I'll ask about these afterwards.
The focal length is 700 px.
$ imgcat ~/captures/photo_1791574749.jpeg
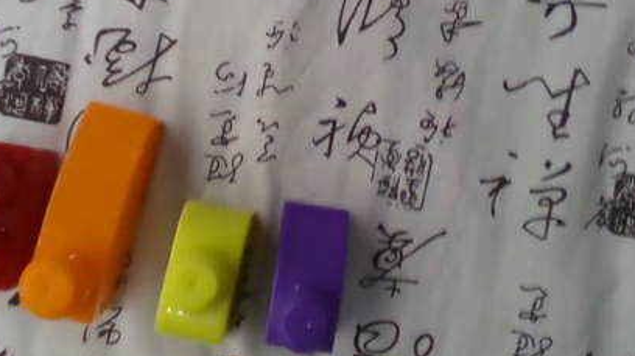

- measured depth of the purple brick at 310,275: 306 millimeters
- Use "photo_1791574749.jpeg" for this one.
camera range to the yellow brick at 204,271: 286 millimeters
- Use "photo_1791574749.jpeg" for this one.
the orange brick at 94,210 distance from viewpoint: 303 millimeters
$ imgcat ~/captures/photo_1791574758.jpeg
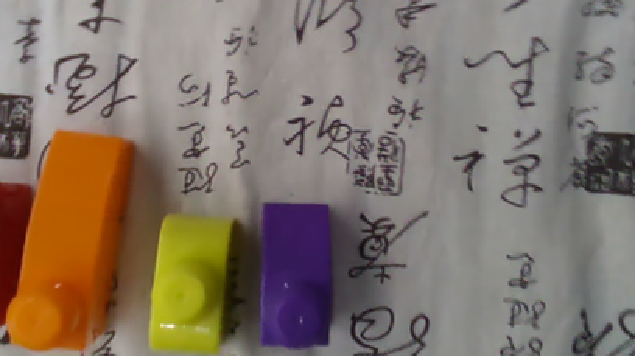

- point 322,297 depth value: 300 millimeters
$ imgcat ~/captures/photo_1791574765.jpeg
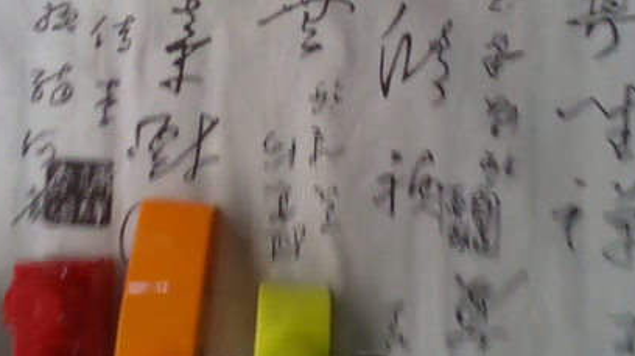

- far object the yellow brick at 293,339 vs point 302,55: point 302,55
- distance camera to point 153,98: 327 millimeters
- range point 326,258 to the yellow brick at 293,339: 56 millimeters
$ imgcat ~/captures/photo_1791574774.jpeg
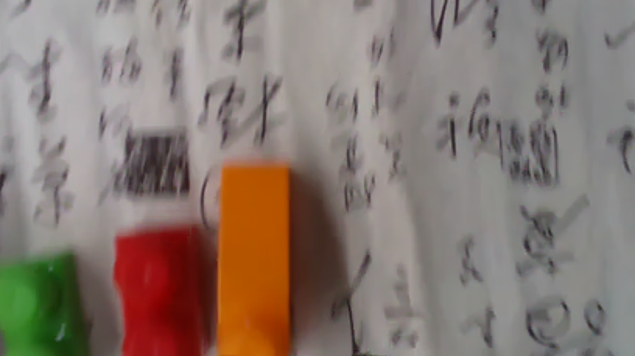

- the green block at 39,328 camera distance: 306 millimeters
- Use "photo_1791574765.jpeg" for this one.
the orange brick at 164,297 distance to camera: 289 millimeters
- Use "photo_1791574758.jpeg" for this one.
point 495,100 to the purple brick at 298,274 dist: 134 millimeters
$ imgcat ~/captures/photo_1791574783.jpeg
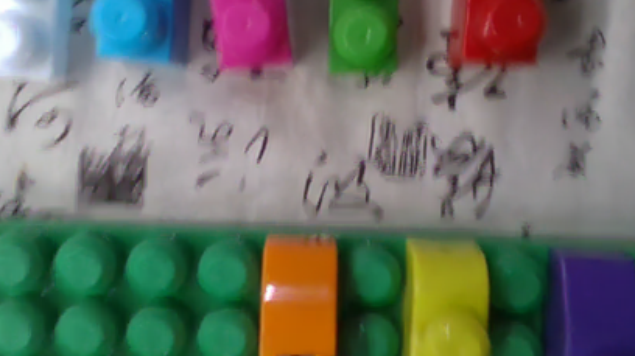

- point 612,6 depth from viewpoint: 328 millimeters
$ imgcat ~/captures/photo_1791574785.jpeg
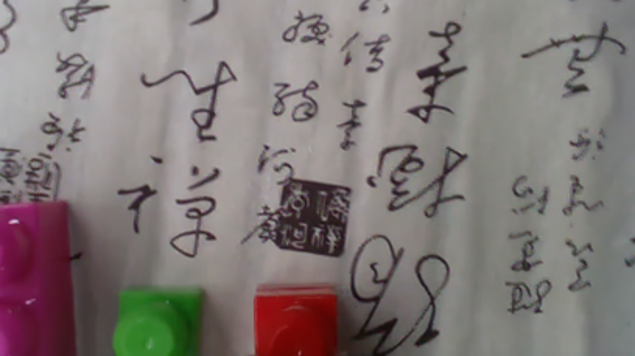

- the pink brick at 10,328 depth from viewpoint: 237 millimeters
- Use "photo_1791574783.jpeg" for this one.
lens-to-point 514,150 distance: 336 millimeters
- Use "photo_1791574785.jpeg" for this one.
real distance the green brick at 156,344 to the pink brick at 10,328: 50 millimeters
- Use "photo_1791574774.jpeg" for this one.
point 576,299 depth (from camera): 357 millimeters
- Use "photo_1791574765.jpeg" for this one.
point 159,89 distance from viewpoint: 328 millimeters
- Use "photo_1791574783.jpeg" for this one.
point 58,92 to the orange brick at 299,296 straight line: 152 millimeters
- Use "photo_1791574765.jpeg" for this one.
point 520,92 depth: 339 millimeters
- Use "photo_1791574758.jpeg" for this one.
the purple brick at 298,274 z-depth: 306 millimeters
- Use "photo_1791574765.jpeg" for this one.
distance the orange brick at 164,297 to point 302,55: 129 millimeters
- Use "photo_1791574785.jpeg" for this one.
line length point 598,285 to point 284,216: 140 millimeters
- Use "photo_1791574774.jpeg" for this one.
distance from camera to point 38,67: 339 millimeters
